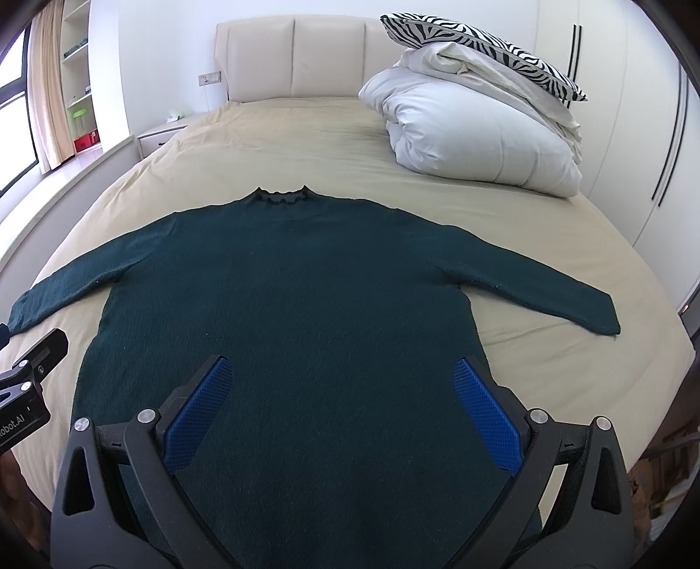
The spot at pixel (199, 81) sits 50 inches from the camera.
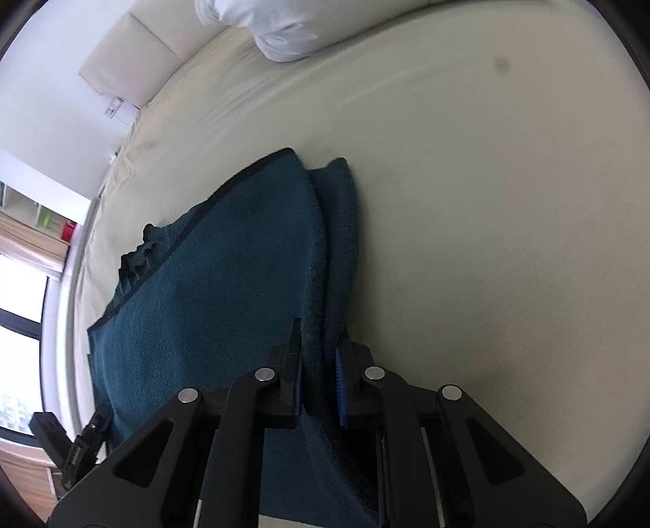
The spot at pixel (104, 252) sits 14 inches from the camera.
